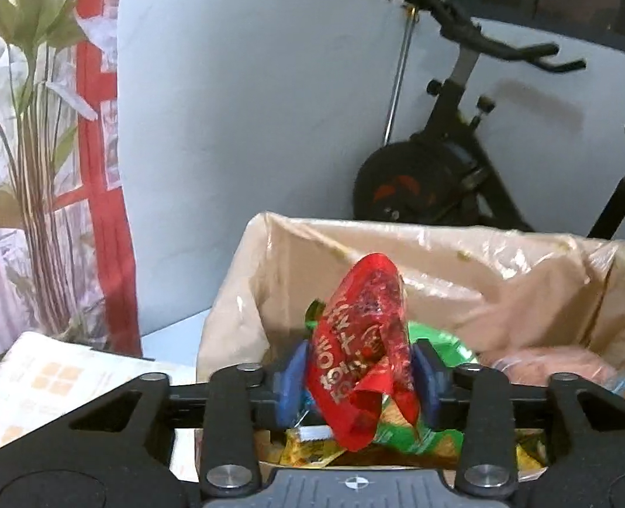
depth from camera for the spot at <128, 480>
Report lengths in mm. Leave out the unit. 58
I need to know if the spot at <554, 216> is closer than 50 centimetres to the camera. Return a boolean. False
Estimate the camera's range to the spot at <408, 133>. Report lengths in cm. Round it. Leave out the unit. 156
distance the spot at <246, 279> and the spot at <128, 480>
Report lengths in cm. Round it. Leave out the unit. 15
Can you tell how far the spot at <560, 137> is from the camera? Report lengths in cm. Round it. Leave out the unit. 118
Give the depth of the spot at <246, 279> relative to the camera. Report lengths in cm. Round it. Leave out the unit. 20
